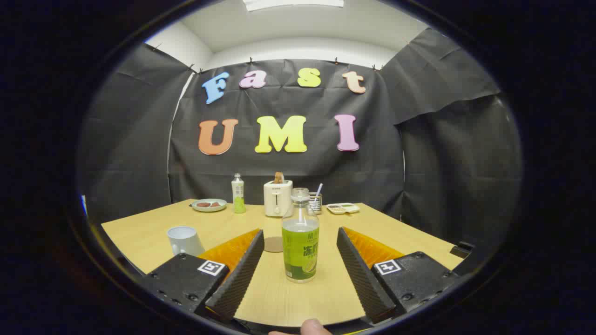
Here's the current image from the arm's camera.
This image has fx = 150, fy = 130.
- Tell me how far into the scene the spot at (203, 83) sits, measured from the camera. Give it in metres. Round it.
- Approximately 0.88 metres
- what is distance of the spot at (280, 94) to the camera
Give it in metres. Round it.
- Approximately 0.91 metres
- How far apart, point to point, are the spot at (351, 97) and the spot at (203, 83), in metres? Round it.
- Approximately 1.28 metres
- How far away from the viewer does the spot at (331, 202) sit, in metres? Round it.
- Approximately 0.89 metres
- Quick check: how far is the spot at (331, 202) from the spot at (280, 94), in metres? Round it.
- Approximately 0.90 metres
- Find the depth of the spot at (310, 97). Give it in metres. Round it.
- Approximately 0.92 metres
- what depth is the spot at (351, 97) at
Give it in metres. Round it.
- Approximately 0.93 metres
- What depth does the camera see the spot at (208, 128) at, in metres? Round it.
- Approximately 0.88 metres
